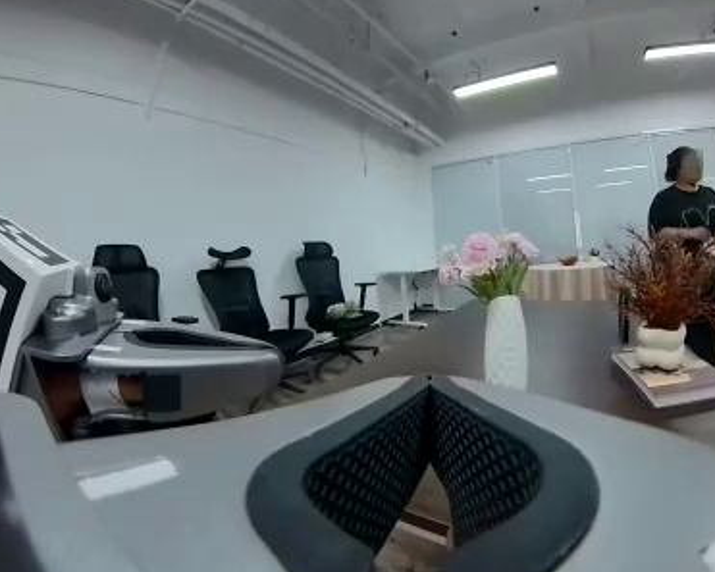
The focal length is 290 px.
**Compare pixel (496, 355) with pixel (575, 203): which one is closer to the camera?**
pixel (496, 355)

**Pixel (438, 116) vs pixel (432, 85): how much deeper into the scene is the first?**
about 1.8 feet

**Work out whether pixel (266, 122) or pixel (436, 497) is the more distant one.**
pixel (266, 122)

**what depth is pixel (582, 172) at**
about 9.1 feet

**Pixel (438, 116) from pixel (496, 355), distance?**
about 15.4 feet

